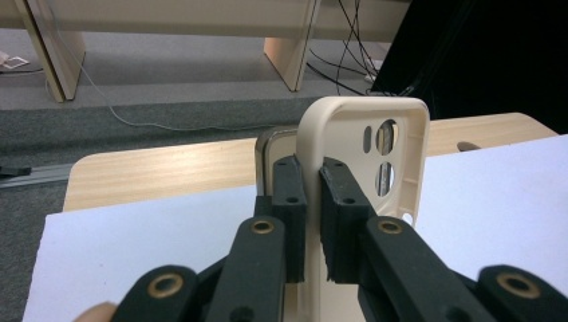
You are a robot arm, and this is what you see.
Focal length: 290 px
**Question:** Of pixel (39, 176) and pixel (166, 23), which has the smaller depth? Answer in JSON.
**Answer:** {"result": "pixel (39, 176)"}

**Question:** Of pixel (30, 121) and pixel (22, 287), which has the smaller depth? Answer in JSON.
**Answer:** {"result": "pixel (22, 287)"}

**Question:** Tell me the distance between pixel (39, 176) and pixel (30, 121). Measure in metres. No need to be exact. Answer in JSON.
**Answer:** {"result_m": 0.4}

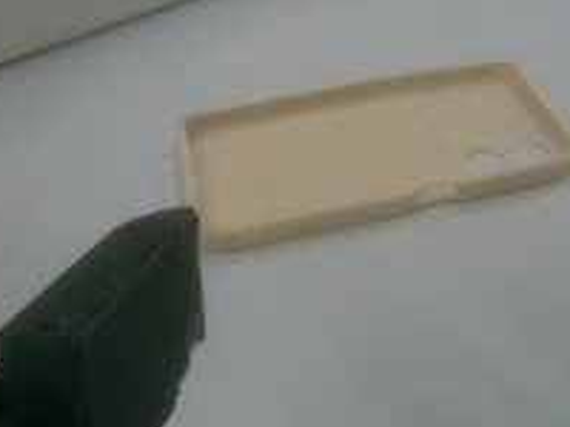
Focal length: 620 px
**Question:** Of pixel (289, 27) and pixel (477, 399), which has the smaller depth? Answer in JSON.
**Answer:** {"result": "pixel (477, 399)"}

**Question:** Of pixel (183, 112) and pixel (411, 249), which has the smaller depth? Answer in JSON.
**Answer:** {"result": "pixel (411, 249)"}

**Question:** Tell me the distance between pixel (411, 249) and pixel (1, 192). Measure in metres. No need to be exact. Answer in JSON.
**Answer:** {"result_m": 0.2}

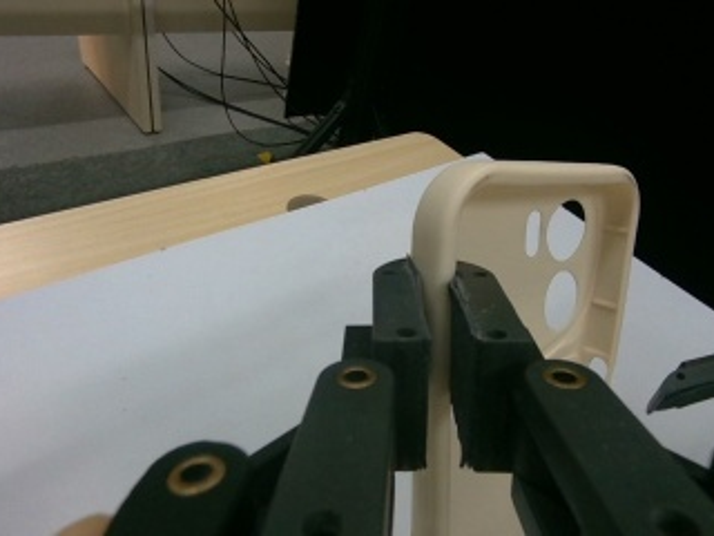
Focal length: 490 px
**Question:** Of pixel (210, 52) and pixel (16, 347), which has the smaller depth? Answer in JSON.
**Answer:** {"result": "pixel (16, 347)"}

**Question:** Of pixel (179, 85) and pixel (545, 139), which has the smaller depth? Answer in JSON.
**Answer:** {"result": "pixel (545, 139)"}

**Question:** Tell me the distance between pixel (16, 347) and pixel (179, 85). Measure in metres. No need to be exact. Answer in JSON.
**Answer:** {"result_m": 1.9}

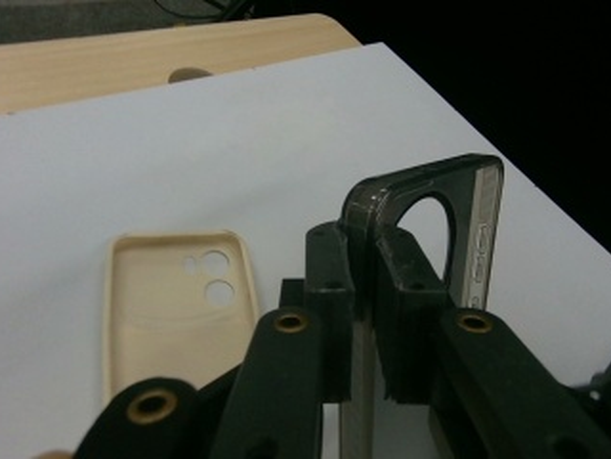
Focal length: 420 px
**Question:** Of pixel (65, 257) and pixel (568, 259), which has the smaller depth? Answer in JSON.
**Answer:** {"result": "pixel (65, 257)"}

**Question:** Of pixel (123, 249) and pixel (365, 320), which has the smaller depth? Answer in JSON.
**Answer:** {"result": "pixel (365, 320)"}

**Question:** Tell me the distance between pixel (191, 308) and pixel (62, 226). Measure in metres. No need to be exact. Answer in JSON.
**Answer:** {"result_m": 0.1}

